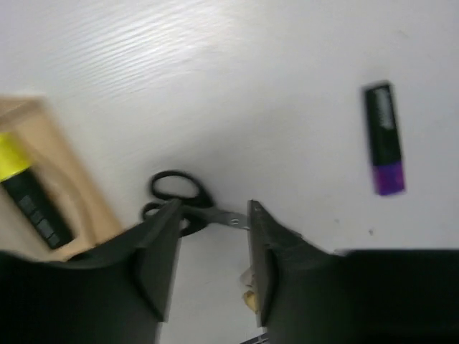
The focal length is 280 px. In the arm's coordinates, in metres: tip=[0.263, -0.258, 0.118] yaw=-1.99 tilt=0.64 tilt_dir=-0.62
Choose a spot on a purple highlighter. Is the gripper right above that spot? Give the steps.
Purple highlighter: pixel (381, 116)
Where the gripper would land: (201, 163)
Offset right in the image ≈ 0.156 m
Offset up in the image ≈ 0.041 m
Image right, in the arm's axes = (cos(yaw), sin(yaw)) = (cos(-1.99), sin(-1.99)) = (-0.407, -0.913)
Image up, in the arm's axes = (-sin(yaw), cos(yaw)) = (0.913, -0.407)
Move = offset right × image right + offset up × image up = 0.156 × (-0.407, -0.913) + 0.041 × (0.913, -0.407) = (-0.026, -0.159) m
Goal = tip + move = (0.263, -0.258) + (-0.026, -0.159) = (0.237, -0.417) m
Length of the move = √((-0.026)² + (-0.159)²) = 0.161 m
Lined up (within 0.02 m)? 0.161 ≥ 0.02, so no
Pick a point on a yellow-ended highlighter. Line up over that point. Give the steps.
Yellow-ended highlighter: pixel (19, 182)
Where the gripper would land: (201, 163)
Offset right in the image ≈ -0.148 m
Offset up in the image ≈ -0.010 m
Image right, in the arm's axes = (cos(yaw), sin(yaw)) = (cos(-1.99), sin(-1.99)) = (-0.407, -0.913)
Image up, in the arm's axes = (-sin(yaw), cos(yaw)) = (0.913, -0.407)
Move = offset right × image right + offset up × image up = -0.148 × (-0.407, -0.913) + (-0.010) × (0.913, -0.407) = (0.051, 0.139) m
Goal = tip + move = (0.263, -0.258) + (0.051, 0.139) = (0.314, -0.119) m
Length of the move = √(0.051² + 0.139²) = 0.148 m
Lined up before the move (within 0.02 m)? 0.148 ≥ 0.02, so no
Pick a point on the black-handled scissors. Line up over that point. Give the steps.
Black-handled scissors: pixel (201, 211)
Where the gripper would land: (201, 163)
Offset right in the image ≈ -0.001 m
Offset up in the image ≈ -0.045 m
Image right, in the arm's axes = (cos(yaw), sin(yaw)) = (cos(-1.99), sin(-1.99)) = (-0.407, -0.913)
Image up, in the arm's axes = (-sin(yaw), cos(yaw)) = (0.913, -0.407)
Move = offset right × image right + offset up × image up = -0.001 × (-0.407, -0.913) + (-0.045) × (0.913, -0.407) = (-0.041, 0.019) m
Goal = tip + move = (0.263, -0.258) + (-0.041, 0.019) = (0.222, -0.239) m
Length of the move = √((-0.041)² + 0.019²) = 0.045 m
Lined up before the move (within 0.02 m)? 0.045 ≥ 0.02, so no
